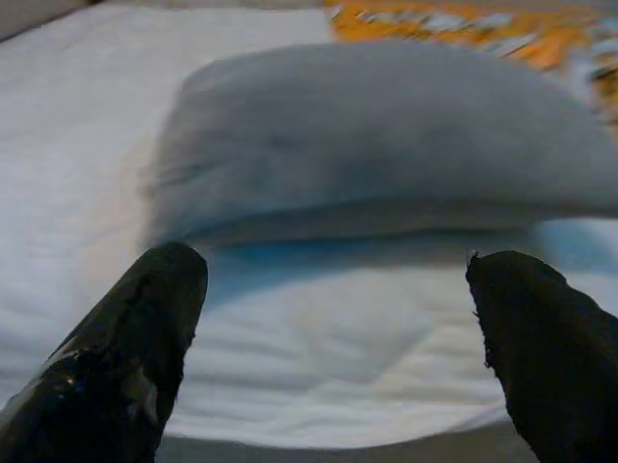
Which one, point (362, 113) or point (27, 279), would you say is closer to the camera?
point (362, 113)

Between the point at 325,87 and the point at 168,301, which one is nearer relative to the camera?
the point at 168,301

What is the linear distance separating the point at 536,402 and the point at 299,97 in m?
0.254

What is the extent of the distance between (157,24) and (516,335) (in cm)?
108.1

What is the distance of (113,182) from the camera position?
451 mm

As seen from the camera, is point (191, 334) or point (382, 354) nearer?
point (191, 334)

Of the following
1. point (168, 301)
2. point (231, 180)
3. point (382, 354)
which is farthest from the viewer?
point (382, 354)

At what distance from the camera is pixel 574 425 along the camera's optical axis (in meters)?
0.065

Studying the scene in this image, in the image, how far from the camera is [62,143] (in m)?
0.511

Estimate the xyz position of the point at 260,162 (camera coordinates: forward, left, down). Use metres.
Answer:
(0.283, 0.034, -0.049)

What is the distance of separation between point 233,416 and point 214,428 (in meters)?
0.018

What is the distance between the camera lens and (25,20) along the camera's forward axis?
2.875ft

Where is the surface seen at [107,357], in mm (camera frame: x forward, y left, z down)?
(60, 30, 19)

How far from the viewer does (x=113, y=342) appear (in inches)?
2.45

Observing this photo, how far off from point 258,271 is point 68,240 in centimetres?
18.8

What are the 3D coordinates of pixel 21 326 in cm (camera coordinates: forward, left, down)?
(34.5, 24.8, 8.1)

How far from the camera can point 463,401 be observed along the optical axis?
32.4 centimetres

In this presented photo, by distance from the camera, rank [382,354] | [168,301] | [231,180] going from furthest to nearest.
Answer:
[382,354], [231,180], [168,301]

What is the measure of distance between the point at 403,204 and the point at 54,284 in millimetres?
310

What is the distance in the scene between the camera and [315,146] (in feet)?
0.931

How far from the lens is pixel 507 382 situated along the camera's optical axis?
84mm

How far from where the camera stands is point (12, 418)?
5.1 cm

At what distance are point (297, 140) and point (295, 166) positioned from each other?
18 mm
